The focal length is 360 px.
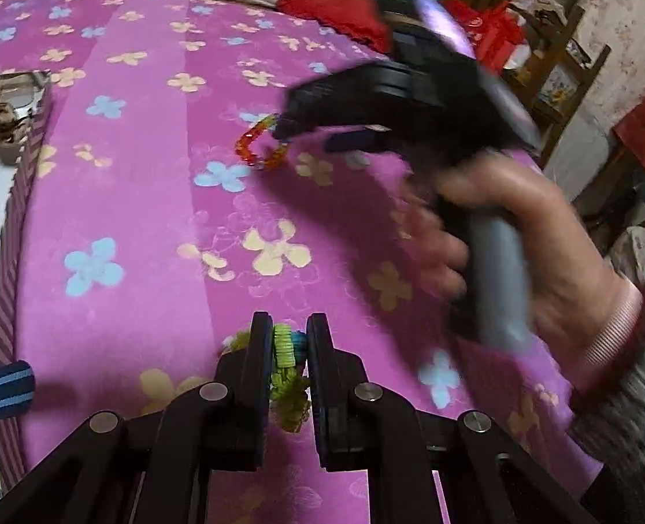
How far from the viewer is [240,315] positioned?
194 mm

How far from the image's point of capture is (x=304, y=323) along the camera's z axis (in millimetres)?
209

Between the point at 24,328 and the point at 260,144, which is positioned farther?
the point at 260,144

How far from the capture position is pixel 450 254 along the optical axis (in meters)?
0.167

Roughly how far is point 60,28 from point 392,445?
53.9 centimetres

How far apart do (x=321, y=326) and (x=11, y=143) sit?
0.712 ft

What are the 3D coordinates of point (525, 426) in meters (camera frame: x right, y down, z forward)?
(0.164, 0.132, 0.229)

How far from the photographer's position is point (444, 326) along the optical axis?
25.6 cm

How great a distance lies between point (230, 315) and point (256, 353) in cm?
10.0

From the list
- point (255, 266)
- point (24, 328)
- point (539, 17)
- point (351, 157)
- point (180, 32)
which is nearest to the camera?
point (24, 328)

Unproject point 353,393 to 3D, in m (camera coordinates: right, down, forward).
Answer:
(0.008, 0.031, 0.081)

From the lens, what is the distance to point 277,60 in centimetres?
41.8

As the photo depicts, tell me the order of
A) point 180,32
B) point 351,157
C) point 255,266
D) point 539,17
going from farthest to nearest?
1. point 539,17
2. point 180,32
3. point 351,157
4. point 255,266

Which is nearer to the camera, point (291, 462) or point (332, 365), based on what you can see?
point (332, 365)

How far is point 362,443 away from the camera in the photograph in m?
0.071

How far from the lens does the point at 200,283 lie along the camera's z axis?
0.194 m

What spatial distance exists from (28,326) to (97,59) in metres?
0.305

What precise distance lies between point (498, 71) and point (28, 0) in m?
1.372

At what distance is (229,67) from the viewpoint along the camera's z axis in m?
0.360

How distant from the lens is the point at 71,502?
41mm

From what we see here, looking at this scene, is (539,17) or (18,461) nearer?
(18,461)

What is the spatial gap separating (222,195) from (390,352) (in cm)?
15.6

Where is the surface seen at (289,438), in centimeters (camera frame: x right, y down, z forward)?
(-1.5, 9.0, 16.5)
